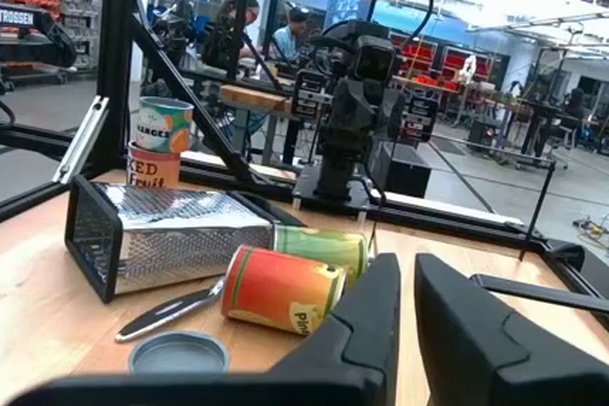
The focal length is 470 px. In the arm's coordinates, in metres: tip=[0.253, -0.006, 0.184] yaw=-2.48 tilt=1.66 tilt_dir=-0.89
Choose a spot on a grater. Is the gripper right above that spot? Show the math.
Grater: at (151, 236)
Going straight down, the gripper lands: below the image
Offset right in the image ≈ -0.185 m
Offset up in the image ≈ 0.301 m
Image right, in the arm's axes = (cos(yaw), sin(yaw)) = (cos(-2.48), sin(-2.48)) = (-0.789, -0.614)
Image up, in the arm's axes = (-sin(yaw), cos(yaw)) = (0.614, -0.789)
Move = offset right × image right + offset up × image up = -0.185 × (-0.789, -0.614) + 0.301 × (0.614, -0.789) = (0.331, -0.124) m
Target = tip + move = (0.253, -0.006) + (0.331, -0.124) = (0.584, -0.130) m
Length of the move = √(0.331² + (-0.124)²) = 0.353 m
Lined up (within 0.02 m)? 0.353 ≥ 0.02, so no
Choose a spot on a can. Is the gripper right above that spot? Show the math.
Can: at (283, 287)
Going straight down, the gripper lands: below the image
Offset right in the image ≈ -0.053 m
Offset up in the image ≈ 0.263 m
Image right, in the arm's axes = (cos(yaw), sin(yaw)) = (cos(-2.48), sin(-2.48)) = (-0.789, -0.614)
Image up, in the arm's axes = (-sin(yaw), cos(yaw)) = (0.614, -0.789)
Move = offset right × image right + offset up × image up = -0.053 × (-0.789, -0.614) + 0.263 × (0.614, -0.789) = (0.203, -0.175) m
Target = tip + move = (0.253, -0.006) + (0.203, -0.175) = (0.456, -0.181) m
Length of the move = √(0.203² + (-0.175)²) = 0.268 m
Lined up (within 0.02 m)? 0.268 ≥ 0.02, so no
